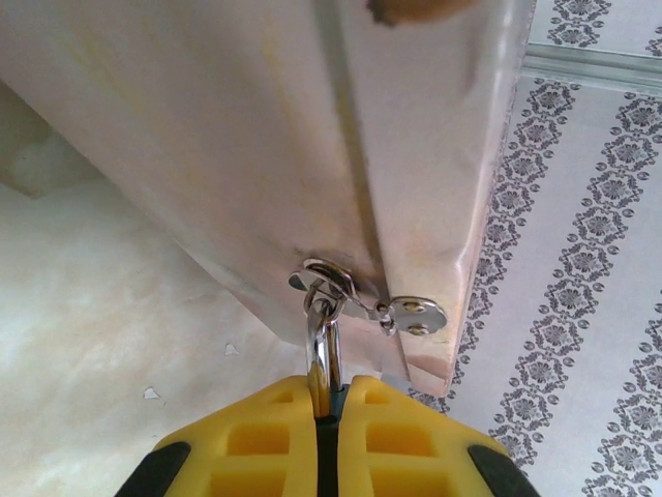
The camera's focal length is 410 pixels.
### Measure how far the spot at pixel x=363, y=159 and the hasp seen at x=329, y=282 are from each other.
Taking depth into account, the spot at pixel x=363, y=159 and the hasp seen at x=329, y=282 are 1.3in apart.

### What is the depth value of the hasp seen at x=329, y=282?
The distance between the camera and the hasp seen at x=329, y=282 comes out to 3.0in.

### Please compare the spot at pixel x=626, y=221 and the spot at pixel x=394, y=445 and say which is nearer to the camera.
Of the spot at pixel x=626, y=221 and the spot at pixel x=394, y=445, the one in front from the camera's view is the spot at pixel x=394, y=445.

